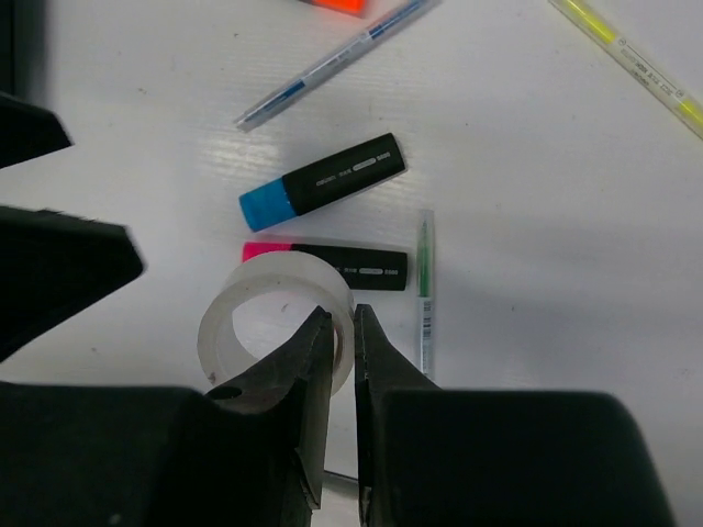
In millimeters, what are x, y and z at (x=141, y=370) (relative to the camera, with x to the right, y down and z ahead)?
(-164, 82, 318)

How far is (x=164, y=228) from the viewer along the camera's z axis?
0.987 ft

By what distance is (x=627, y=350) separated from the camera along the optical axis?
247 millimetres

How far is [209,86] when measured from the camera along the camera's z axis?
0.283 m

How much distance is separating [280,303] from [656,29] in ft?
0.879

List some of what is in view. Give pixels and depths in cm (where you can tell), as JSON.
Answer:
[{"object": "blue highlighter", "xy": [324, 181], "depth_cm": 25.9}, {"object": "pink highlighter", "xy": [368, 267], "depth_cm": 26.1}, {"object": "green pen", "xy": [425, 288], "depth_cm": 26.5}, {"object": "clear tape roll", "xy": [288, 276]}]

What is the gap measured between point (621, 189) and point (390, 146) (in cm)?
13.2

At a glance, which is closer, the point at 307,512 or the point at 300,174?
the point at 307,512

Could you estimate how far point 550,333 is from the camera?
0.255m

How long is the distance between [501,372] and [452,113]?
15.9 centimetres

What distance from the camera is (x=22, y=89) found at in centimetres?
31.2

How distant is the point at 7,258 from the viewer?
0.085 meters

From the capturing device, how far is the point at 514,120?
0.811 ft

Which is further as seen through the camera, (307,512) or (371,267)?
(371,267)

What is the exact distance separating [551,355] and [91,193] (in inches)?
13.05

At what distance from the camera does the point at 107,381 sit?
0.326m

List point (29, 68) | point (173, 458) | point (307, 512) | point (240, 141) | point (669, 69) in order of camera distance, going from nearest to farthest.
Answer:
point (173, 458), point (307, 512), point (669, 69), point (240, 141), point (29, 68)

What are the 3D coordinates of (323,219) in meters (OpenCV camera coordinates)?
(-0.024, -0.027, 0.277)
